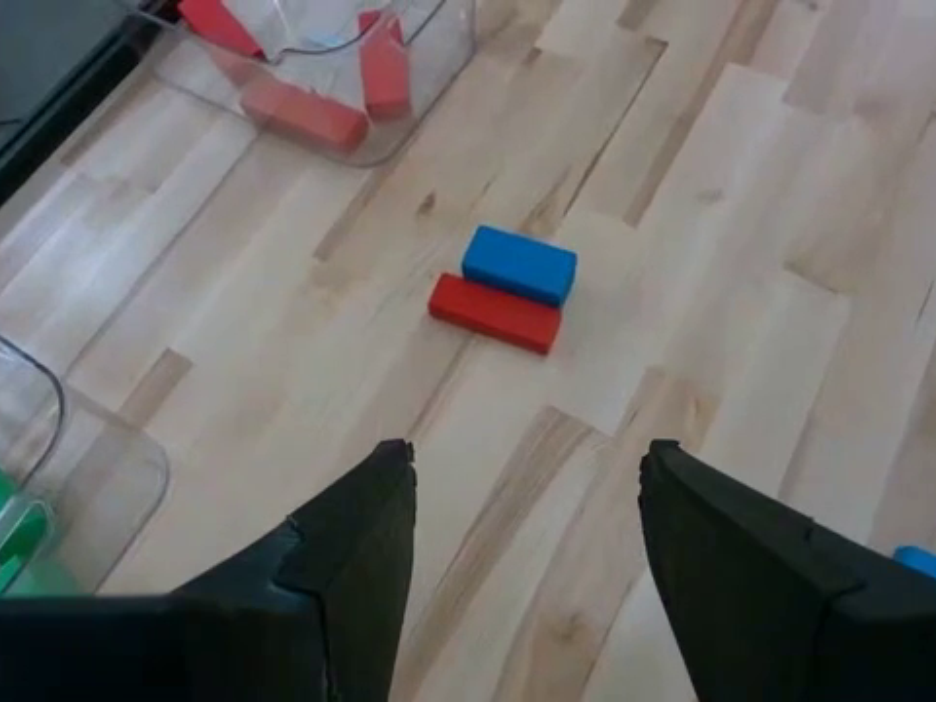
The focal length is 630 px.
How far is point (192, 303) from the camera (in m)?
0.401
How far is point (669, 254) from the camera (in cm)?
38.4
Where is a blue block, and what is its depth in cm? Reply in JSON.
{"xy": [511, 262], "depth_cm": 35.8}
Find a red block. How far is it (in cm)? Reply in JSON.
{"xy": [472, 305], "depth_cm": 36.5}
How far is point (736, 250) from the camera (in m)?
0.381
